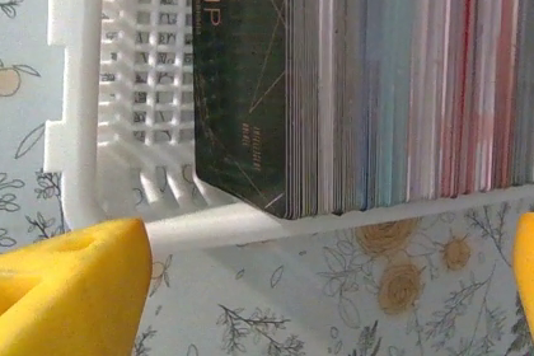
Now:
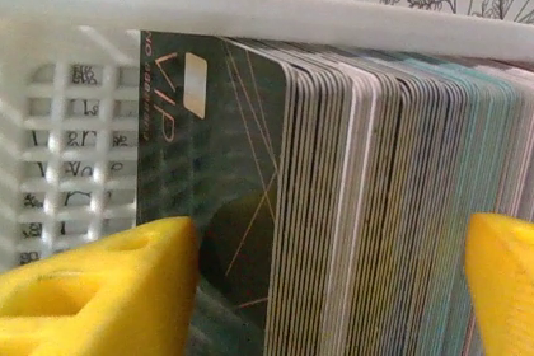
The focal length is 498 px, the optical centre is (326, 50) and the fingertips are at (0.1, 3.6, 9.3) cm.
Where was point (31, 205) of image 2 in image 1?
[139, 81]
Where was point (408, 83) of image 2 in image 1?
out of view
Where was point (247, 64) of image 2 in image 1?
out of view
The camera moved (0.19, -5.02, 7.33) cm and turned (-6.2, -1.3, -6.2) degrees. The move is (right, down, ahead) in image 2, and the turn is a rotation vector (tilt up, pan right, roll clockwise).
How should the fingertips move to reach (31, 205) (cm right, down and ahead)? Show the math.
Same point in image 1: (139, 81)
Lens distortion: small
Without the rotation = (139, 81) rotated by (6.2, 1.3, 6.2) degrees = (152, 7)
Disparity in y = 7 - 205 = -198 px
Pixels from centre = 7 - 50 = -43 px
Depth = (focal length × move down - pixels from centre × move ahead) / disparity = (498 × (-5.02) - (-43) × 7.33) / (-198) = (-2499.96 - (-315.19)) / (-198) = -2184.77 / (-198) = 11.0 cm
Right of the camera = (x - centre x) × depth / focal length = (31 - 326) × 11.0 / 498 = -6.5 cm
Down from the camera = (y - centre y) × depth / focal length = (205 - 50) × 11.0 / 498 = 3.4 cm
From the fingertips = (right, down, depth) - fingertips = (-6.5, 3.4, 11.0) - (0.1, 3.6, 9.3) = (-6.6, -0.2, 1.7) cm
Would the fingertips close on that exact spot? no
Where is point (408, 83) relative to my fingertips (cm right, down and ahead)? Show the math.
Same point in image 1: out of view, so can't triangulate
Depth by eye ≈ 7.9 cm
Right of the camera = (x - centre x) × depth / focal length = (408 - 326) × 7.9 / 498 = 1.3 cm
Down from the camera = (y - centre y) × depth / focal length = (83 - 50) × 7.9 / 498 = 0.5 cm
From the fingertips = (right, down, depth) - fingertips = (1.3, 0.5, 7.9) - (0.1, 3.6, 9.3) = (1.2, -3.1, -1.4) cm
Would the fingertips close on that exact spot? no
